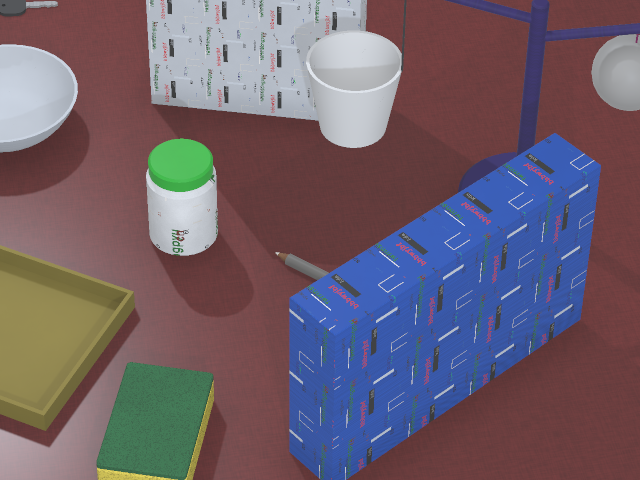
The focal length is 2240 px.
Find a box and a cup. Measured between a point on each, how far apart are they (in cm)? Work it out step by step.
Box: pixel (439, 308), depth ≈ 178.1 cm
Cup: pixel (354, 85), depth ≈ 203.6 cm
Gap across the image ≈ 20.5 cm
Depth gap = 203.6 - 178.1 = 25.5 cm
Straight-line distance = √(gap across the image² + depth gap²) = √(20.5² + 25.5²) = 32.7 cm
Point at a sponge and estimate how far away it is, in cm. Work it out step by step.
Position in the image: (156, 424)
Edges: (111, 414), (202, 439)
Apparent span = √((202 - 111)² + (439 - 414)²) = 94 px
Physical span ≈ 7.8 cm
Distance = focal length · physical span / apparent span = 2240 · 7.8 / 94 = 185.9 cm
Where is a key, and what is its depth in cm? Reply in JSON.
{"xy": [22, 6], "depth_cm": 226.1}
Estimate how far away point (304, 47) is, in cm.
208.5
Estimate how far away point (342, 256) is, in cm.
201.7
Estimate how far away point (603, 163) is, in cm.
210.9
